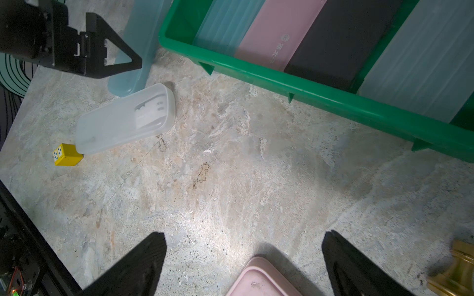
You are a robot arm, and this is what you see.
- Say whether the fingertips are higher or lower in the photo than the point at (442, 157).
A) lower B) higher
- A
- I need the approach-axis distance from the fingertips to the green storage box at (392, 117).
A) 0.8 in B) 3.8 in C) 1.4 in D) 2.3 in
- D
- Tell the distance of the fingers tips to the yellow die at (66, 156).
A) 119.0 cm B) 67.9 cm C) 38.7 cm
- C
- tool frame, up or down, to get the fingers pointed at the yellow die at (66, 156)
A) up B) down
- B
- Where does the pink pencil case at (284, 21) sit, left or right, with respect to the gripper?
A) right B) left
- A
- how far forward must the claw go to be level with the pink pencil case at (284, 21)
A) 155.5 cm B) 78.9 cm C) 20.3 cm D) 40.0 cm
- C
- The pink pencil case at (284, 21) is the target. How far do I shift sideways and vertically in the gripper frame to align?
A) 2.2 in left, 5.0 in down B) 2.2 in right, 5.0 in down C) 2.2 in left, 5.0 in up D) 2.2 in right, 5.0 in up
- D
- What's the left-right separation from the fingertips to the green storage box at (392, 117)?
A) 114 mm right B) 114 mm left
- A
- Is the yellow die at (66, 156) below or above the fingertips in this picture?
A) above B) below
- A
